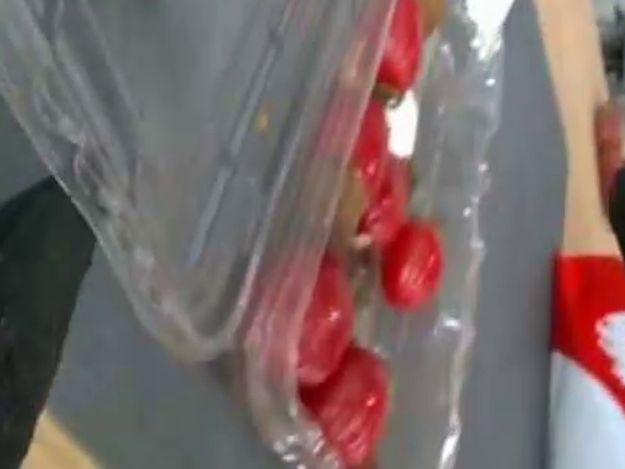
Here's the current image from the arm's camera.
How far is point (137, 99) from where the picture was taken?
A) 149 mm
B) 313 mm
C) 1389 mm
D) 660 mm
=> A
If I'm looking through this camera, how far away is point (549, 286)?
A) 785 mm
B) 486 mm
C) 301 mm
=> B
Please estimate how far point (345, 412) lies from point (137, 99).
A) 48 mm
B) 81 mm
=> B
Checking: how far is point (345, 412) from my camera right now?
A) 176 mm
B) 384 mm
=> A
